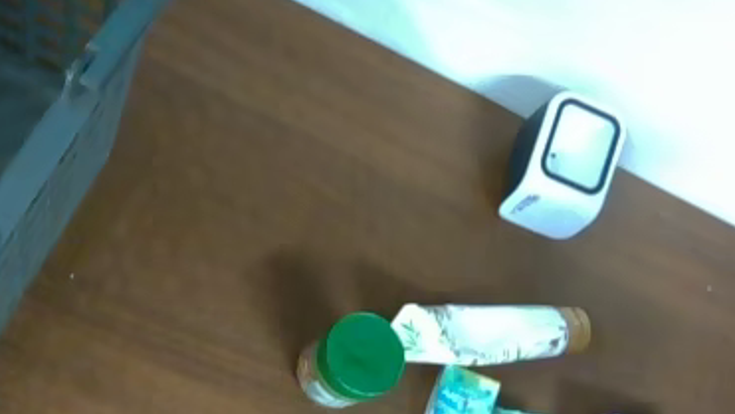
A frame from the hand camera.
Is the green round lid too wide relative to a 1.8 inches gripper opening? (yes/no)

yes

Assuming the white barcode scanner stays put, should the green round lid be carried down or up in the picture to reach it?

up

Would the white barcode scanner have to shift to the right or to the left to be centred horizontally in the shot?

left

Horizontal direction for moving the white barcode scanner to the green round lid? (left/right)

left

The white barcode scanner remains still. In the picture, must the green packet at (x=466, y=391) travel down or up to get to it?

up

